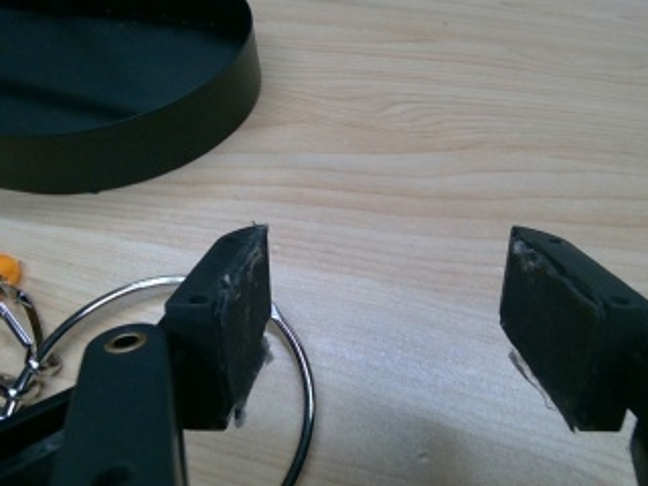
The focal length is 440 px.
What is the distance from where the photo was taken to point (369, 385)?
0.13 meters

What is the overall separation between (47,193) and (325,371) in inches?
5.43

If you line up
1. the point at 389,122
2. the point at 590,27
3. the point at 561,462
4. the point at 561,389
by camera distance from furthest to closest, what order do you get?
the point at 590,27
the point at 389,122
the point at 561,462
the point at 561,389

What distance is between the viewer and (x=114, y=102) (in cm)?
22.2

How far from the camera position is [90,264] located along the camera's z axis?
0.539ft

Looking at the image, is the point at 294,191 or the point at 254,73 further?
the point at 254,73

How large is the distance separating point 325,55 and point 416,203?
123mm

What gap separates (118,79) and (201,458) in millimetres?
197

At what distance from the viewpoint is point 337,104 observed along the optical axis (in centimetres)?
22.1

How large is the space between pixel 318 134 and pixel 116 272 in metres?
0.10

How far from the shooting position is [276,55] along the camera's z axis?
0.828ft

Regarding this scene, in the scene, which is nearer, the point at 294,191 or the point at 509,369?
the point at 509,369

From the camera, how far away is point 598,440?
11.8 cm

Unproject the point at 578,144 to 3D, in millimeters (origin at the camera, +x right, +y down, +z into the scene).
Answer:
(118, -46, 196)

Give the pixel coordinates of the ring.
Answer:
(302, 373)

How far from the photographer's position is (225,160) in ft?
0.65

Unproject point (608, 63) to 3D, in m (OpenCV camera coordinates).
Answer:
(0.162, -0.102, 0.239)

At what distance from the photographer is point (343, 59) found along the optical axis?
0.25 metres
